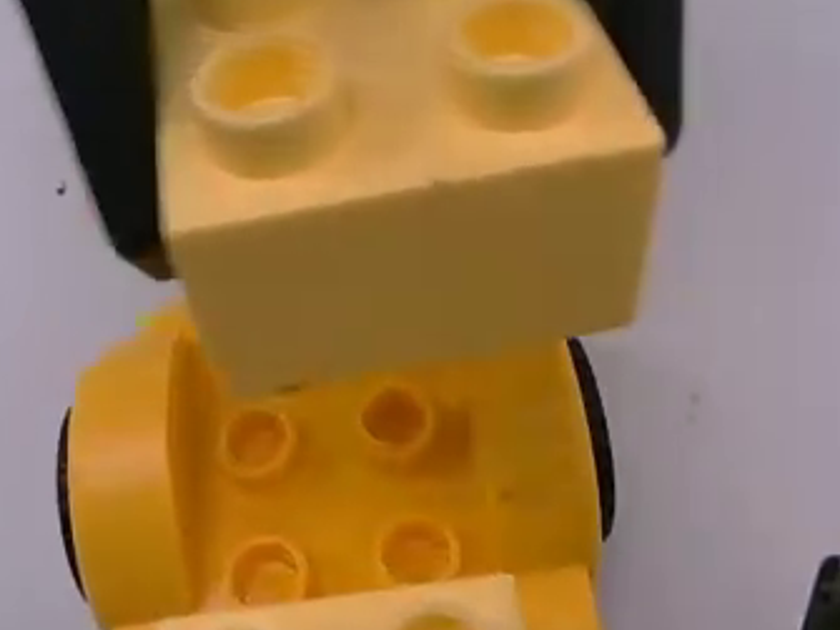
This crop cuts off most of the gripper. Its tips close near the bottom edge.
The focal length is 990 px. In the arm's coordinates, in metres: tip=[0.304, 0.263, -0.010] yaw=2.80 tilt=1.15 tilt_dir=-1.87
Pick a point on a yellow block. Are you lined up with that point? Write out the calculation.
Yellow block: at (417, 259)
Where the gripper would land if lowered straight down: (326, 618)
Offset right in the image ≈ 0.011 m
Offset up in the image ≈ 0.007 m
Image right, in the arm's axes = (cos(yaw), sin(yaw)) = (cos(2.80), sin(2.80)) = (-0.942, 0.335)
Image up, in the arm's axes = (-sin(yaw), cos(yaw)) = (-0.335, -0.942)
Move = offset right × image right + offset up × image up = 0.011 × (-0.942, 0.335) + 0.007 × (-0.335, -0.942) = (-0.013, -0.003) m
New position = tip + move = (0.304, 0.263) + (-0.013, -0.003) = (0.291, 0.260) m
Distance to move = √((-0.013)² + (-0.003)²) = 0.013 m
Lined up (within 0.02 m)? 0.013 < 0.02, so yes
